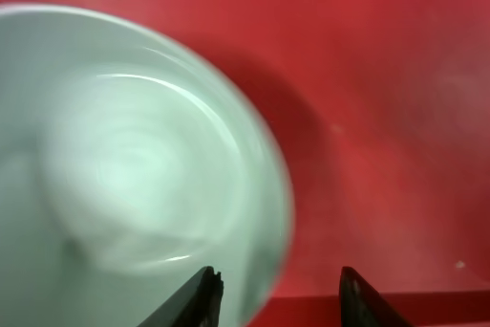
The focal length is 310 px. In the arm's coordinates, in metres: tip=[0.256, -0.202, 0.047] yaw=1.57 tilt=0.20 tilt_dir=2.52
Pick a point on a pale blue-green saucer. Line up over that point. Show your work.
Pale blue-green saucer: at (117, 172)
Where the gripper would land: (267, 223)
Gap right in the picture ≈ -0.062 m
Gap up in the picture ≈ 0.021 m
Picture right, in the arm's axes = (cos(yaw), sin(yaw)) = (cos(1.57), sin(1.57)) = (0.001, 1.000)
Picture up, in the arm's axes = (-sin(yaw), cos(yaw)) = (-1.000, 0.001)
Move = gap right · picture right + gap up · picture up = -0.062 · (0.001, 1.000) + 0.021 · (-1.000, 0.001) = (-0.021, -0.062) m
Goal = tip + move = (0.256, -0.202) + (-0.021, -0.062) = (0.235, -0.264) m
Distance to move = √((-0.021)² + (-0.062)²) = 0.065 m
Lined up to begin with (within 0.02 m)? 0.065 ≥ 0.02, so no
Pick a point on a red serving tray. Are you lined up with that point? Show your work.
Red serving tray: at (433, 143)
Where the gripper would land: (267, 223)
Gap right in the picture ≈ 0.080 m
Gap up in the picture ≈ 0.031 m
Picture right, in the arm's axes = (cos(yaw), sin(yaw)) = (cos(1.57), sin(1.57)) = (0.001, 1.000)
Picture up, in the arm's axes = (-sin(yaw), cos(yaw)) = (-1.000, 0.001)
Move = gap right · picture right + gap up · picture up = 0.080 · (0.001, 1.000) + 0.031 · (-1.000, 0.001) = (-0.031, 0.080) m
Goal = tip + move = (0.256, -0.202) + (-0.031, 0.080) = (0.225, -0.122) m
Distance to move = √((-0.031)² + 0.080²) = 0.086 m
Lined up (within 0.02 m)? 0.086 ≥ 0.02, so no
